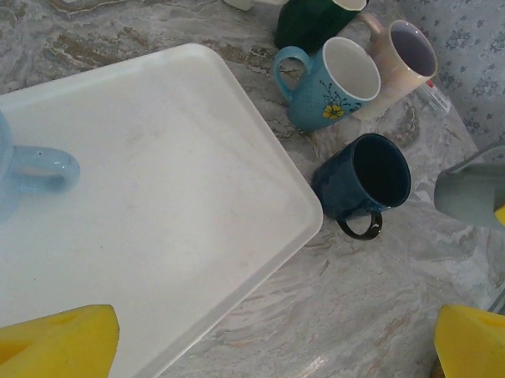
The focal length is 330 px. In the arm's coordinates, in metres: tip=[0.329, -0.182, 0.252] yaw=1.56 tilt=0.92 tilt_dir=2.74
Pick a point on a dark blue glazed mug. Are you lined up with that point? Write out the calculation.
Dark blue glazed mug: pixel (372, 179)
Going straight down, the gripper lands at: (157, 326)
Gap right in the picture ≈ 0.238 m
Gap up in the picture ≈ 0.179 m
Picture right, in the arm's axes = (cos(yaw), sin(yaw)) = (cos(1.56), sin(1.56)) = (0.011, 1.000)
Picture up, in the arm's axes = (-sin(yaw), cos(yaw)) = (-1.000, 0.011)
Move = gap right × picture right + gap up × picture up = 0.238 × (0.011, 1.000) + 0.179 × (-1.000, 0.011) = (-0.176, 0.240) m
Target = tip + move = (0.329, -0.182) + (-0.176, 0.240) = (0.153, 0.058) m
Length of the move = √((-0.176)² + 0.240²) = 0.298 m
Lined up (within 0.02 m)? 0.298 ≥ 0.02, so no
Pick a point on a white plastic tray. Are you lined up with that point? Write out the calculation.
White plastic tray: pixel (167, 208)
Going straight down, the gripper lands at: (157, 326)
Gap right in the picture ≈ -0.005 m (measured in the arm's xy plane; from this camera angle, the point appears right of the landing spot)
Gap up in the picture ≈ 0.110 m
Picture right, in the arm's axes = (cos(yaw), sin(yaw)) = (cos(1.56), sin(1.56)) = (0.011, 1.000)
Picture up, in the arm's axes = (-sin(yaw), cos(yaw)) = (-1.000, 0.011)
Move = gap right × picture right + gap up × picture up = -0.005 × (0.011, 1.000) + 0.110 × (-1.000, 0.011) = (-0.110, -0.004) m
Target = tip + move = (0.329, -0.182) + (-0.110, -0.004) = (0.219, -0.186) m
Length of the move = √((-0.110)² + (-0.004)²) = 0.110 m
Lined up (within 0.02 m)? 0.110 ≥ 0.02, so no
